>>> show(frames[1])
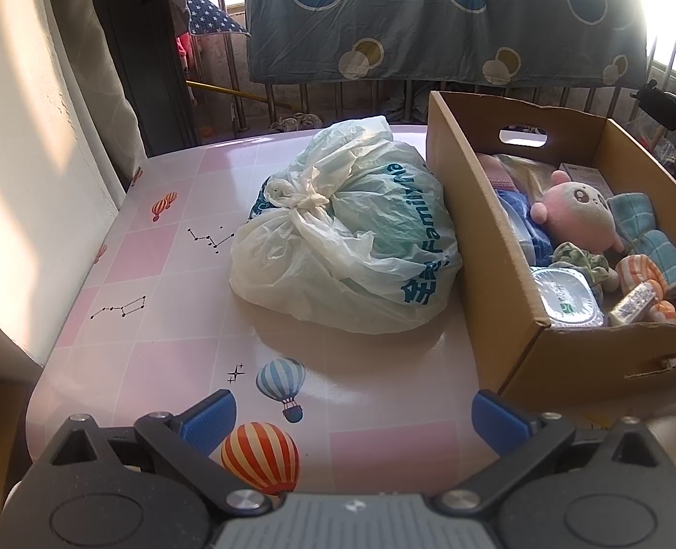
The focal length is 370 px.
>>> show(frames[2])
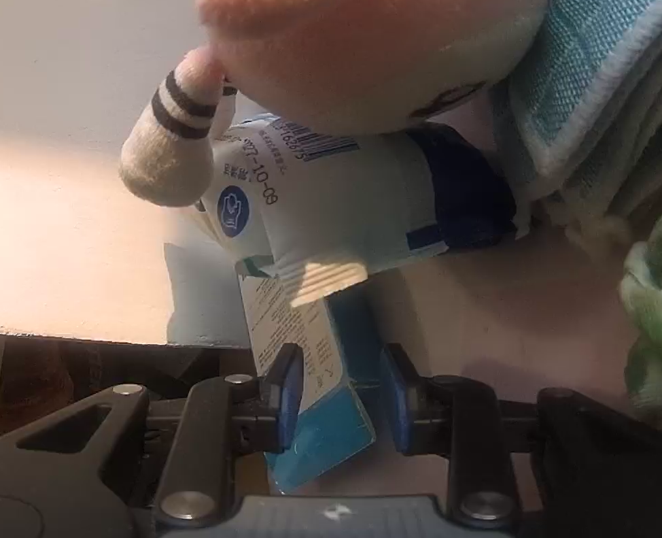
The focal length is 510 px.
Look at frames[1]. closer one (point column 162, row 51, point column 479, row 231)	point column 479, row 231
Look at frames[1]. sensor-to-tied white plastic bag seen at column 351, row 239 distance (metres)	0.284
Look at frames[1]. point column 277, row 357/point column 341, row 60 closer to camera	point column 277, row 357
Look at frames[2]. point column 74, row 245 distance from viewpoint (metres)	0.230
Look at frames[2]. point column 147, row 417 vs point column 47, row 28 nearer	point column 147, row 417
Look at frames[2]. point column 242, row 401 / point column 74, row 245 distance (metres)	0.175
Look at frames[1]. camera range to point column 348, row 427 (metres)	0.252
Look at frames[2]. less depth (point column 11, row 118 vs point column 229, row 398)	point column 229, row 398
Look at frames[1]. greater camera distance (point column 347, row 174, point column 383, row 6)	point column 383, row 6
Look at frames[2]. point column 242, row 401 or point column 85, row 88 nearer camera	point column 242, row 401
